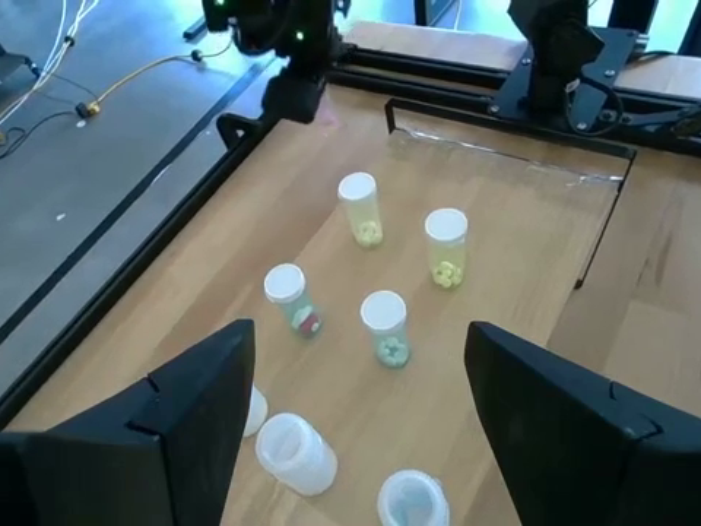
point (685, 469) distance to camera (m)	0.052
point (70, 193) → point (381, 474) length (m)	2.330
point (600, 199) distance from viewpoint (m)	0.367
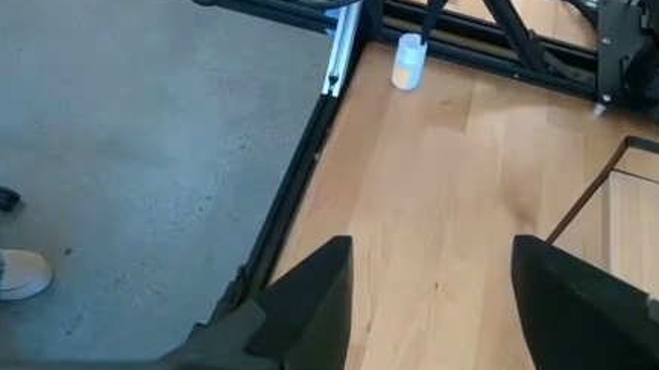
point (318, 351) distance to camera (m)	0.075
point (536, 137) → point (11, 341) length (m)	1.207
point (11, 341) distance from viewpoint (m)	1.184
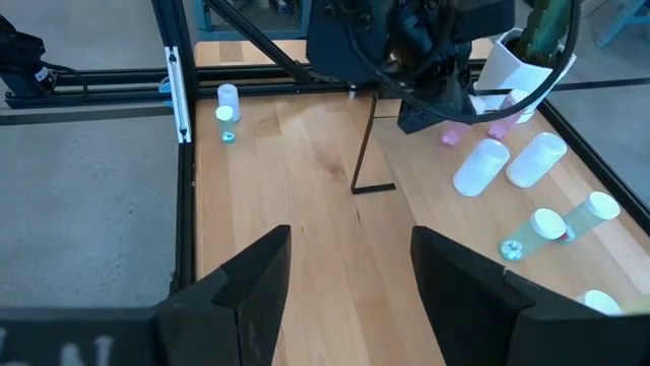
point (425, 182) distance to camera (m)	0.369
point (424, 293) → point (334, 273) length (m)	0.355
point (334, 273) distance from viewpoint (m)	0.445
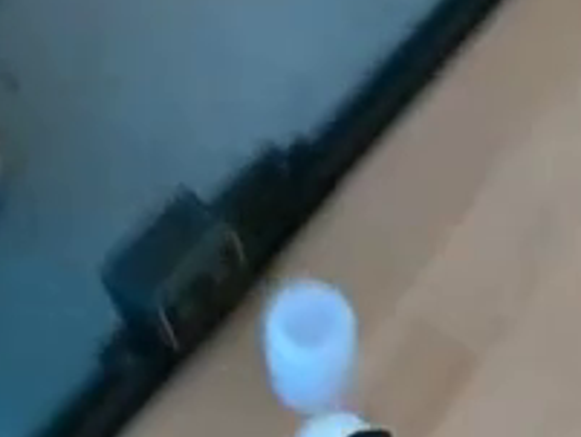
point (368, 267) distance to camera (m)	0.417
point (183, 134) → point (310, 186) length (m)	0.937
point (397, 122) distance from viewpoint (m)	0.450
